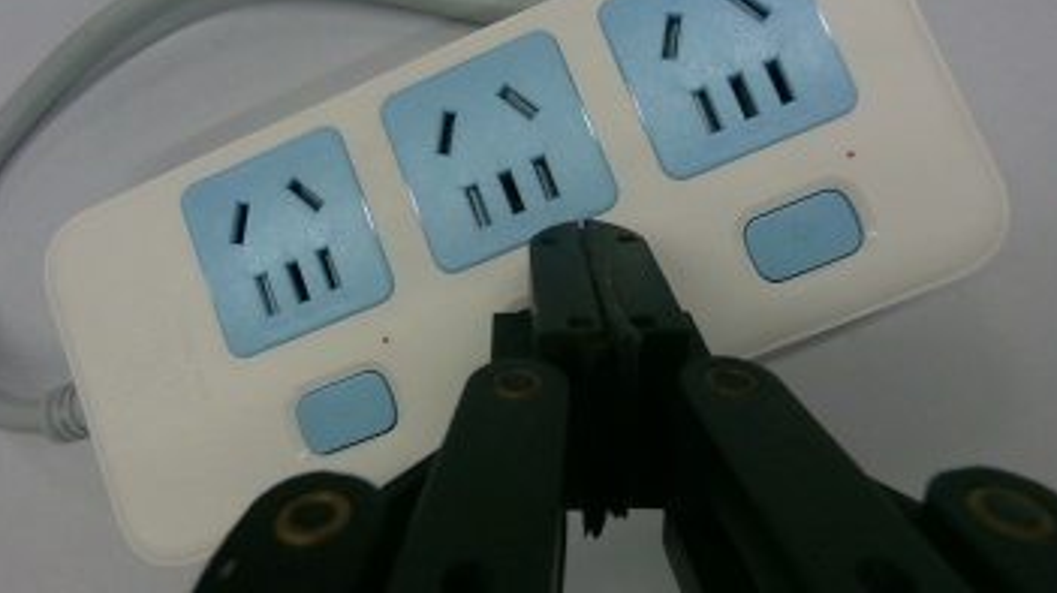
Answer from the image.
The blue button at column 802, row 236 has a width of 0.4 inches.
